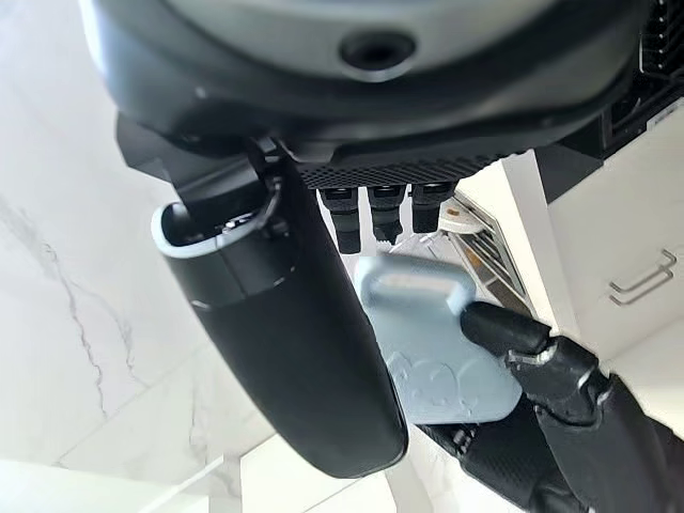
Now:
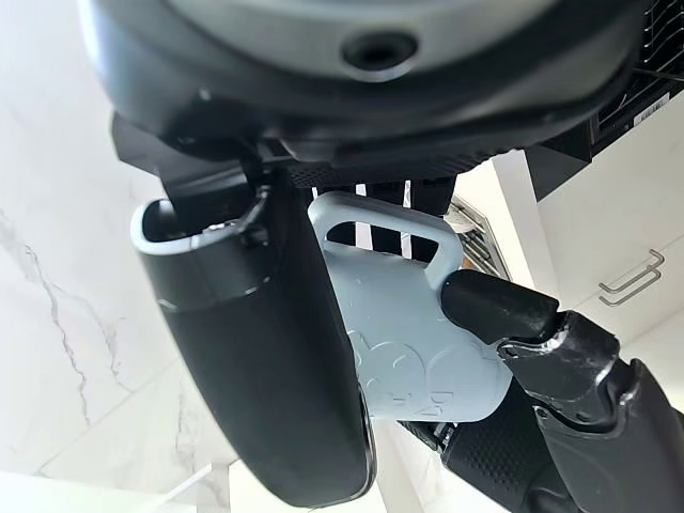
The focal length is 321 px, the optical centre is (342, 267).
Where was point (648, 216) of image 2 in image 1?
[660, 216]
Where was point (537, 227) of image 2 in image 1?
[547, 229]
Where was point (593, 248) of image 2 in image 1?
[604, 248]
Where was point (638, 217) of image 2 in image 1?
[650, 217]
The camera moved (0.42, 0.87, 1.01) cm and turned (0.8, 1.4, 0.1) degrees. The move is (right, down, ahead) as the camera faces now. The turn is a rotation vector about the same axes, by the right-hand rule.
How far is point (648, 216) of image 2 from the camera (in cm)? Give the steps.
Match in image 1: (660, 216)
Lens distortion: small
Without the rotation = (660, 216) rotated by (-0.8, -1.4, -0.1) degrees = (644, 221)
Disparity in y = 221 - 216 = 5 px, too small to triangulate
Estimated depth ≈ 59.0 cm
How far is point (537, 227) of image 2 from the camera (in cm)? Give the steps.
Match in image 1: (547, 229)
Lens distortion: small
Without the rotation = (547, 229) rotated by (-0.8, -1.4, -0.1) degrees = (536, 234)
Disparity in y = 234 - 227 = 7 px, too small to triangulate
Estimated depth ≈ 45.6 cm
